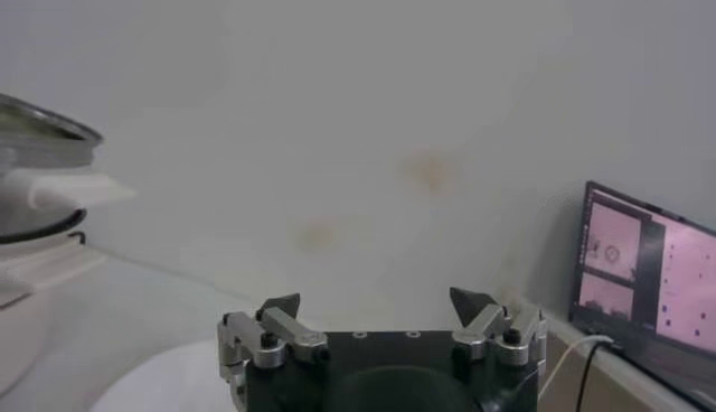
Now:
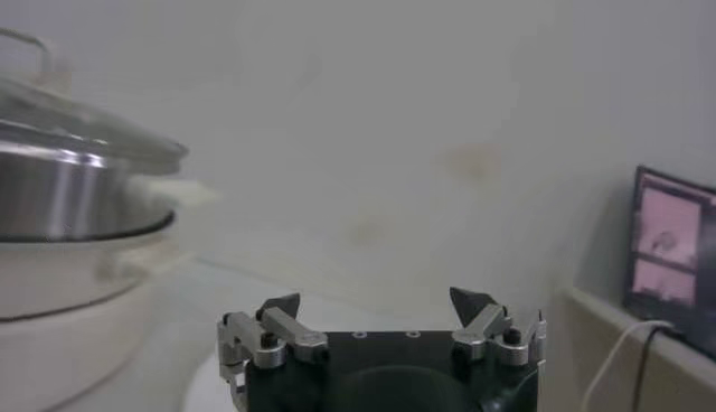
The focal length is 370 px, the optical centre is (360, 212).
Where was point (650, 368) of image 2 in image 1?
[590, 385]
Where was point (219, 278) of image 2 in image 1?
[152, 283]
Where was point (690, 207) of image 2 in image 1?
[633, 223]
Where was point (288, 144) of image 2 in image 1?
[236, 141]
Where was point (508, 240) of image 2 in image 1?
[461, 250]
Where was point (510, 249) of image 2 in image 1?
[463, 259]
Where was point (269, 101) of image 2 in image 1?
[217, 93]
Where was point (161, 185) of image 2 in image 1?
[55, 181]
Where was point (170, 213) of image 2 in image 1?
[77, 212]
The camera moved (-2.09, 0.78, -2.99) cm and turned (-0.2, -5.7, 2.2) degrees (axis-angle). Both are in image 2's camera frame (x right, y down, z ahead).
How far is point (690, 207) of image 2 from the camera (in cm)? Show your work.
In image 1: (633, 223)
Lens distortion: small
Without the rotation = (633, 223) rotated by (0.2, 5.7, -2.2) degrees = (695, 210)
Disparity in x = 695 - 690 = 5 px, too small to triangulate
Depth ≈ 66.6 cm
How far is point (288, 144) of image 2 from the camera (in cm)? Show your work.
In image 1: (236, 141)
Lens distortion: small
Without the rotation = (236, 141) rotated by (0.2, 5.7, -2.2) degrees = (273, 146)
Disparity in x = 273 - 288 = -15 px
Pixels from centre = 273 - 360 = -87 px
Depth = (focal length · move right - pixels from centre · move ahead) / disparity = (370 · (-2.09) - (-87) · (-2.99)) / (-15) = (-773.3 - 260.13) / (-15) = -1033.43 / (-15) = 68.9 cm
